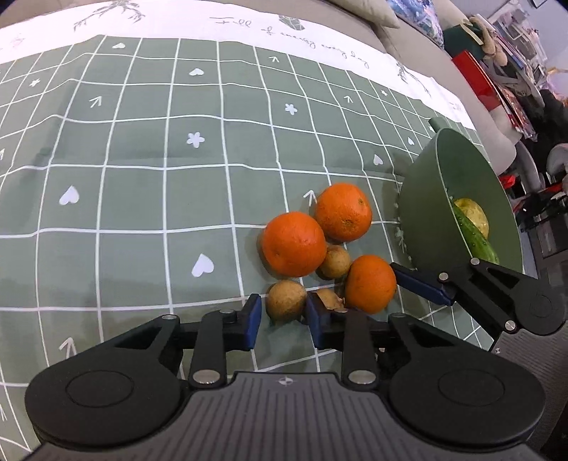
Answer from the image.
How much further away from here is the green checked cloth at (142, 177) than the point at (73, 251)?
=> 4 cm
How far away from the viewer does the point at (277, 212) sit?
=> 20 cm
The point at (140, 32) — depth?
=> 21 cm
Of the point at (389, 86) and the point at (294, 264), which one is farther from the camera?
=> the point at (389, 86)
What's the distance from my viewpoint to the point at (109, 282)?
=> 14 cm
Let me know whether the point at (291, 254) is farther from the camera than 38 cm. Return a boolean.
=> false
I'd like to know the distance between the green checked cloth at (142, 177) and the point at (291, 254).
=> 12 cm
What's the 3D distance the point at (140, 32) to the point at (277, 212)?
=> 28 cm
